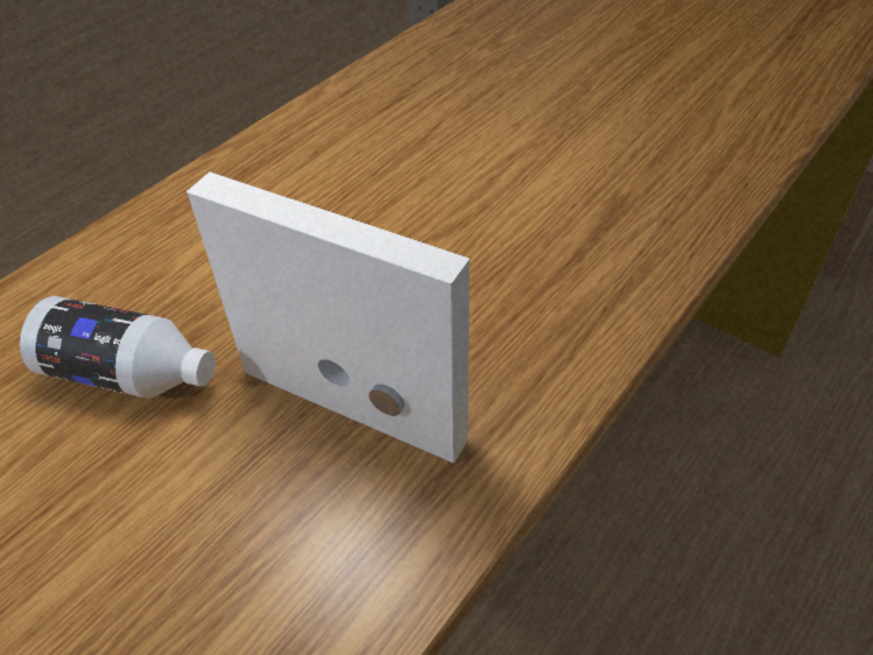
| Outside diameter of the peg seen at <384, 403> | 2.8 centimetres |
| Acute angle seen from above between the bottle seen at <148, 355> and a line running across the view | 16 degrees |
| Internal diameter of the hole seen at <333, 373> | 3.0 centimetres |
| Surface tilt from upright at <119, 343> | 64 degrees |
